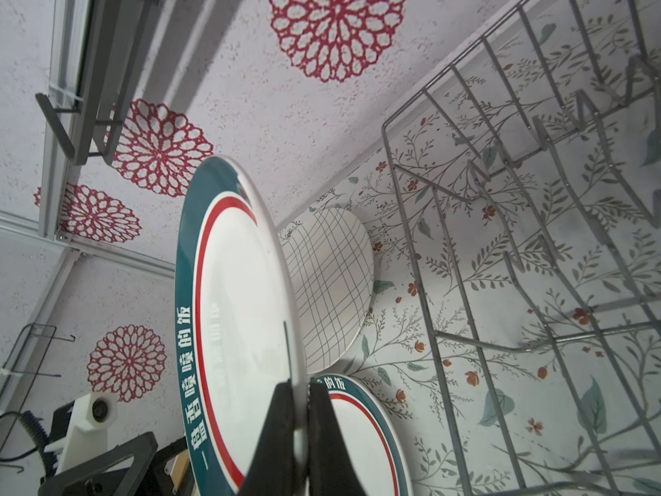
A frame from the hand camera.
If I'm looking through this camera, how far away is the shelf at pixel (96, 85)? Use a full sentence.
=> The distance between the camera and the shelf at pixel (96, 85) comes out to 26 cm.
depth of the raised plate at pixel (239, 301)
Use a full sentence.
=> The raised plate at pixel (239, 301) sits 17 cm from the camera.
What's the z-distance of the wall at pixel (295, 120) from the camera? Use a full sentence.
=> The wall at pixel (295, 120) sits 47 cm from the camera.
